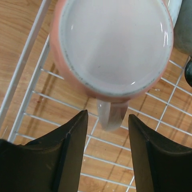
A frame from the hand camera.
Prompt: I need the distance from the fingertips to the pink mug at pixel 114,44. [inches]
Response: 3.0

